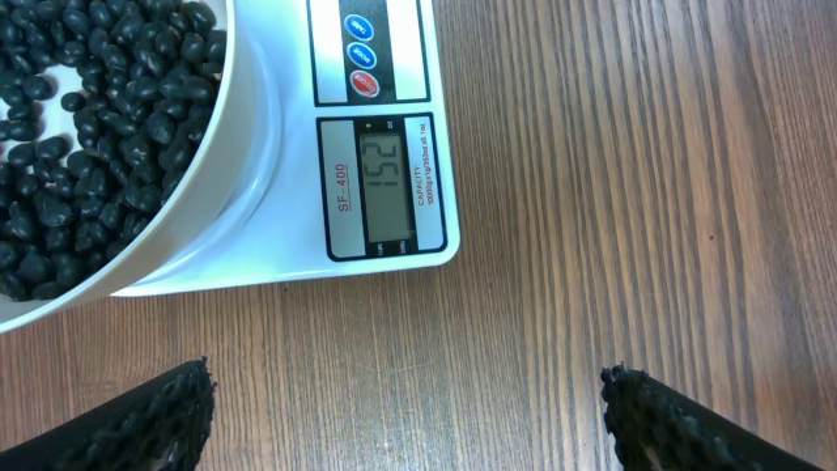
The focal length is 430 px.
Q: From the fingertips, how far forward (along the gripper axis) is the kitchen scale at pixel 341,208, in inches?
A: roughly 4 inches
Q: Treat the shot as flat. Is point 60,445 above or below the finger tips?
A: below
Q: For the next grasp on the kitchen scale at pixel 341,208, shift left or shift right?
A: left
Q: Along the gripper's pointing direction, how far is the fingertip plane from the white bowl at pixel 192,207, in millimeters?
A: roughly 42 millimeters
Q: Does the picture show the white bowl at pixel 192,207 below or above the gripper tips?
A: above
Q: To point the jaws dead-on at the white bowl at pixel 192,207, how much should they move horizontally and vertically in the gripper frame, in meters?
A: 0.06 meters to the left / 0.03 meters up
